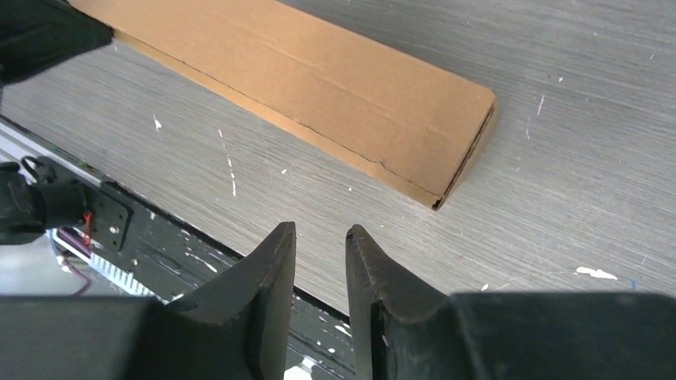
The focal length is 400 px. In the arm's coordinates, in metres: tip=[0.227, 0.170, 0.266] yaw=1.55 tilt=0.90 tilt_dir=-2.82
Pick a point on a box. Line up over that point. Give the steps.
Box: at (381, 108)
Where the gripper would land: (427, 189)
Error right in the image ≈ 0.008 m, after correcting for the viewing angle (in raw pixels, the point is left of the landing spot)
Error up in the image ≈ 0.052 m
Image right, in the arm's axes = (cos(yaw), sin(yaw)) = (cos(1.55), sin(1.55)) = (0.021, 1.000)
Image up, in the arm's axes = (-sin(yaw), cos(yaw)) = (-1.000, 0.021)
Move = error right × image right + error up × image up = 0.008 × (0.021, 1.000) + 0.052 × (-1.000, 0.021) = (-0.052, 0.009) m
New position = tip + move = (0.227, 0.170) + (-0.052, 0.009) = (0.175, 0.179) m
Length of the move = √((-0.052)² + 0.009²) = 0.053 m
Lined up before moving (within 0.02 m)? 0.053 ≥ 0.02, so no
